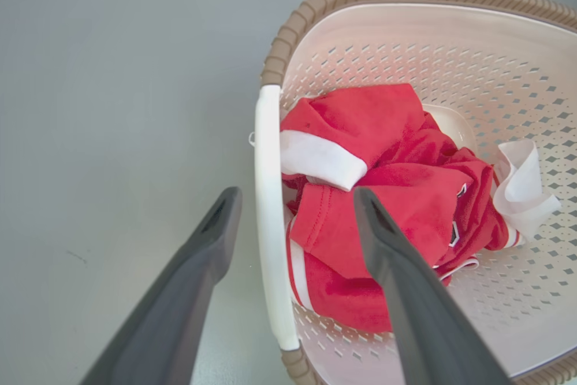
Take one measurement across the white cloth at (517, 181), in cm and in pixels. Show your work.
Physical size: about 8.0 cm
Endpoints: (502, 143), (537, 228)
Apparent size = sqrt((537 - 502)^2 + (228 - 143)^2) = 92 px
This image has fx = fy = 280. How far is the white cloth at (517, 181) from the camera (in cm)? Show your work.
Depth = focal length * physical size / apparent size = 280 * 8.0 / 92 = 24.3 cm
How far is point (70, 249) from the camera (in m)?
0.205
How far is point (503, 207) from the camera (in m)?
0.228
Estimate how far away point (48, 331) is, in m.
0.199
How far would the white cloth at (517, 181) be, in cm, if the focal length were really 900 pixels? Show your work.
Depth = focal length * physical size / apparent size = 900 * 8.0 / 92 = 78.3 cm
